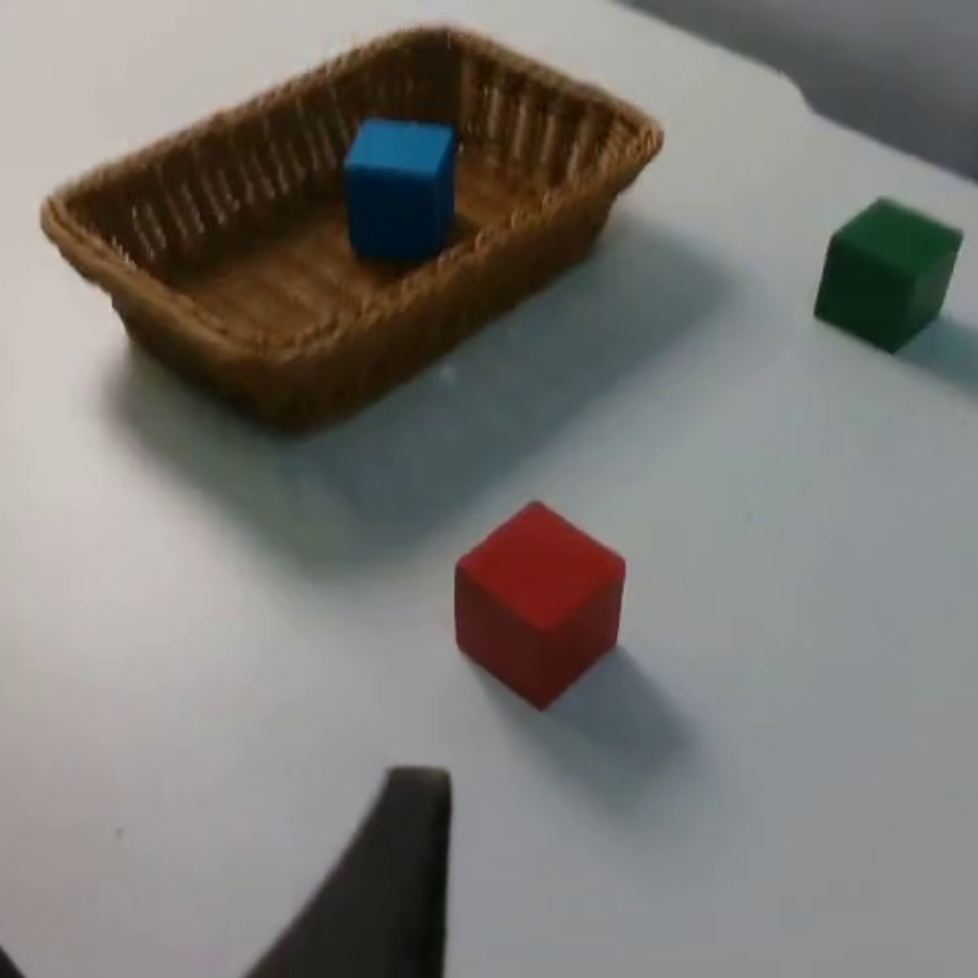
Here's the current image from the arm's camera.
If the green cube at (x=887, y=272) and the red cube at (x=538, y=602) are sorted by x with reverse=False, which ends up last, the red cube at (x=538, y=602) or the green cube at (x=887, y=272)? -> the green cube
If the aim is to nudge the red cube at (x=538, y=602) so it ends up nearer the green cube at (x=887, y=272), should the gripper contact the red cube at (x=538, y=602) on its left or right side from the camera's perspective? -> left
